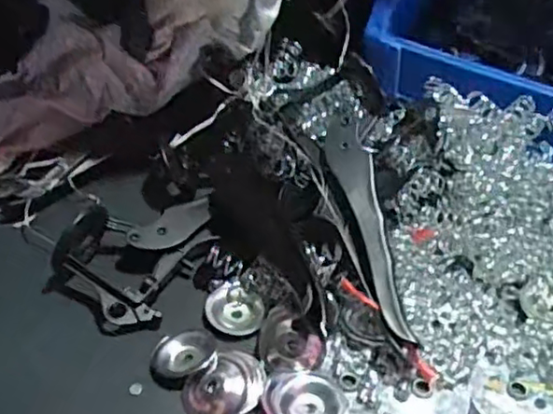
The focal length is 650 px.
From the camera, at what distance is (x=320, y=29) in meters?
0.459

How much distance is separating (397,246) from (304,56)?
0.540 ft

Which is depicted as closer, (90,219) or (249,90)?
(90,219)

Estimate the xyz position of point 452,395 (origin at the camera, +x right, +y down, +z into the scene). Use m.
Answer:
(0.087, 0.094, 0.326)

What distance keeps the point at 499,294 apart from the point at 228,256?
150 mm

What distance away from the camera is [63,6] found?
0.437 metres

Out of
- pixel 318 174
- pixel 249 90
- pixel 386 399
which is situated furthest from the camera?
pixel 249 90

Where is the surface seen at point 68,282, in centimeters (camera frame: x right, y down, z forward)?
(-11.9, 4.3, 37.1)

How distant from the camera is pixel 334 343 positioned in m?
0.343

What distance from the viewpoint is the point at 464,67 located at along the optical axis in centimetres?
42.3

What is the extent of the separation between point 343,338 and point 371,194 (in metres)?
0.079

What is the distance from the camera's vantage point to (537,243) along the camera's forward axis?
37.3 cm

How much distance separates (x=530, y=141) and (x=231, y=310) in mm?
208

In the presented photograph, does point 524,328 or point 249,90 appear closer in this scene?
point 524,328

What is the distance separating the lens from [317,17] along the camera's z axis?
1.495 feet

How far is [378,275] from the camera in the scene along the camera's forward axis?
1.097 ft

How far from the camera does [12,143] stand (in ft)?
1.413

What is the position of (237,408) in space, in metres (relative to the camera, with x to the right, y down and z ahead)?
(-0.019, 0.097, 0.312)

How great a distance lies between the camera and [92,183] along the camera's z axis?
43.2cm

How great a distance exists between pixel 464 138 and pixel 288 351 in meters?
0.172

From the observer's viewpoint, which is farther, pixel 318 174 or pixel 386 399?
pixel 318 174

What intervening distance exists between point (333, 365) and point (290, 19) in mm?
246

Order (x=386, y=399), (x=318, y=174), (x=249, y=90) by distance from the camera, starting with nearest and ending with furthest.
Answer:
(x=386, y=399)
(x=318, y=174)
(x=249, y=90)
